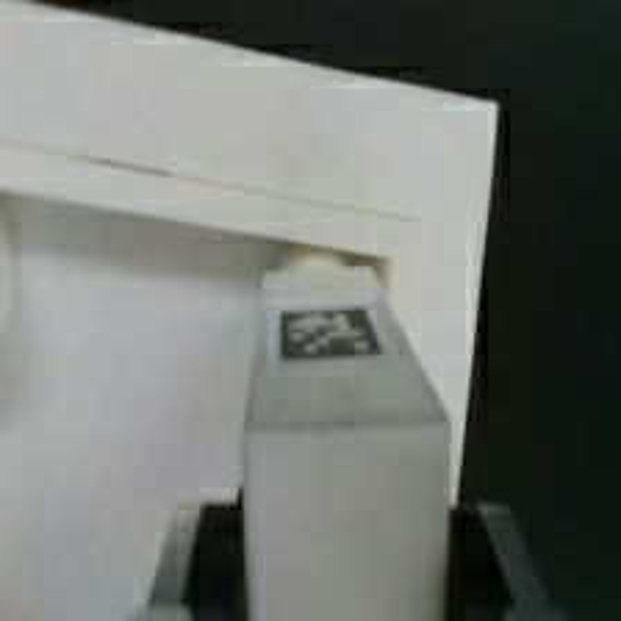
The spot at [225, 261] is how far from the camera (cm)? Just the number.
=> 15
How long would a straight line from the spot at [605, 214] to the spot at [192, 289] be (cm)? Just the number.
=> 15
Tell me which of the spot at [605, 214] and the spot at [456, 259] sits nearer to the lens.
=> spot at [456, 259]
